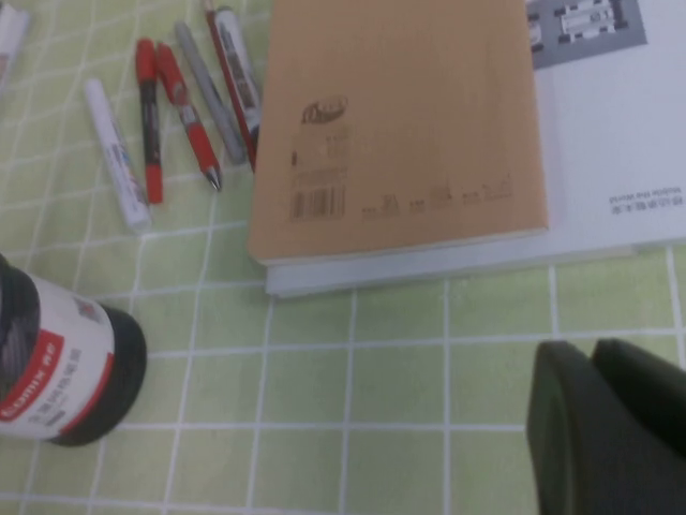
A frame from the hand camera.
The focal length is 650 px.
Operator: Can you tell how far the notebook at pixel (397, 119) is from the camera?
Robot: 32.6cm
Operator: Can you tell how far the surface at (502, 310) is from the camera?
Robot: 29.6cm
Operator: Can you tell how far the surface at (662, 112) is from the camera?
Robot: 28.1cm
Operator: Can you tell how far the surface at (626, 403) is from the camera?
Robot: 9.0cm
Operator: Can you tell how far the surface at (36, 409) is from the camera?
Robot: 31.0cm
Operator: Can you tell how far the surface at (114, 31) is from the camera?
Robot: 50.2cm
